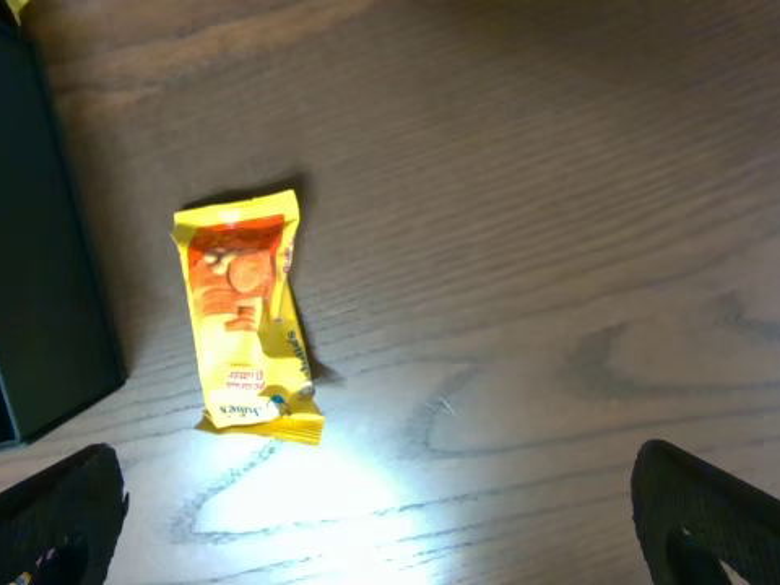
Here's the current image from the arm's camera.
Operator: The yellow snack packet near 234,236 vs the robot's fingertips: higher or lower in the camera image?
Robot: higher
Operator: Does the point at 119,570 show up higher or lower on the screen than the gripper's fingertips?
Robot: lower
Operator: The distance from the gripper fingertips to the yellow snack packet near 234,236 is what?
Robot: 177 mm
